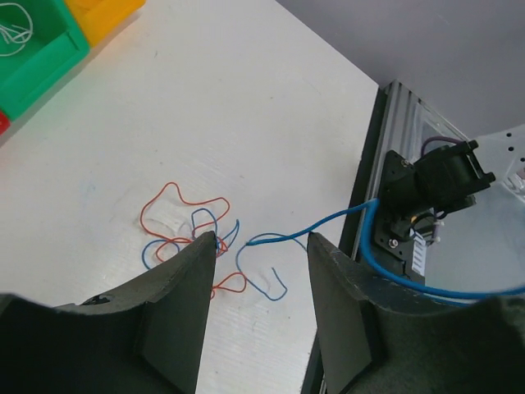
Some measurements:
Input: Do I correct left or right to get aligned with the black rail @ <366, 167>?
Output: From the hand's current position, the black rail @ <366, 167> is to the right.
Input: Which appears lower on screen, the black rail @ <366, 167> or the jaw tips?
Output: The jaw tips are lower in the picture.
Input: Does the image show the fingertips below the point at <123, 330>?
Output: No.
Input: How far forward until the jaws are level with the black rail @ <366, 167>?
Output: The forward distance from the fingertips along the gripper's pointing direction to the black rail @ <366, 167> is 12 inches.
